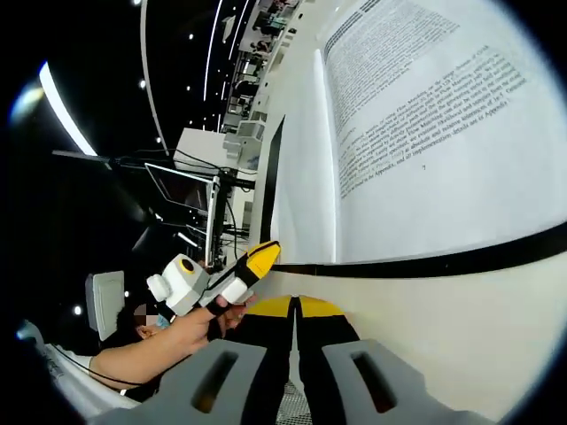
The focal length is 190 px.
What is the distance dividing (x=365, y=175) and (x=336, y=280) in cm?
7.5

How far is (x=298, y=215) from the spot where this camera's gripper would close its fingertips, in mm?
95

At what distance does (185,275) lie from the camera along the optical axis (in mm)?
217

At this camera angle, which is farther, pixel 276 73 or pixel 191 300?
pixel 276 73

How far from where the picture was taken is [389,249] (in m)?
0.076

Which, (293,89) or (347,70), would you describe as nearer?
(347,70)

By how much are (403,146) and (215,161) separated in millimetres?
4549

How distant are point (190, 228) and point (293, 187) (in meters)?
1.444

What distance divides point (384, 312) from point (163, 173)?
636 mm

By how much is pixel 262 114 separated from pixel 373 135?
3286 mm

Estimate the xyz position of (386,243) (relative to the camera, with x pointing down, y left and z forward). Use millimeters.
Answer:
(13, -44, 78)

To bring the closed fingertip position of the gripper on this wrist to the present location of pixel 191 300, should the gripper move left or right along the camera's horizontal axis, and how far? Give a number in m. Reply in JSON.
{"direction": "left", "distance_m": 0.137}

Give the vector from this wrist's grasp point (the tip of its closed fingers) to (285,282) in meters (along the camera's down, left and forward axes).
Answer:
(0.019, 0.011, 0.093)

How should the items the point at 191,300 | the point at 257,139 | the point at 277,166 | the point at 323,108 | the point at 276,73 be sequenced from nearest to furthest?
the point at 323,108 < the point at 191,300 < the point at 277,166 < the point at 276,73 < the point at 257,139

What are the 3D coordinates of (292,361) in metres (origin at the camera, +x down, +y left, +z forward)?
(0.157, -0.002, 0.158)

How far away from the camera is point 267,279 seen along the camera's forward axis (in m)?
0.298

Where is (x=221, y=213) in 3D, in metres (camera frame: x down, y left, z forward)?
(-0.010, 0.230, 0.592)

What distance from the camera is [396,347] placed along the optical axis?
0.064 m

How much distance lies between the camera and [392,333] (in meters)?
0.070

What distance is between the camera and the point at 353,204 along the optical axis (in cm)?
10.6

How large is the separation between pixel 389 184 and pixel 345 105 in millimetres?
82

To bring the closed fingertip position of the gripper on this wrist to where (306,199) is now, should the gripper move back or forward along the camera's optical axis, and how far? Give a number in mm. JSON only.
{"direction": "forward", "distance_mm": 55}

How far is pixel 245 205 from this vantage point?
2040 millimetres

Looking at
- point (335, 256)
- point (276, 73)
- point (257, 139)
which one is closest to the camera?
point (335, 256)

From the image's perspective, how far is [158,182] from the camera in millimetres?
554

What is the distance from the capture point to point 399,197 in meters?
0.074

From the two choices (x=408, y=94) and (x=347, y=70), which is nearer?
(x=408, y=94)
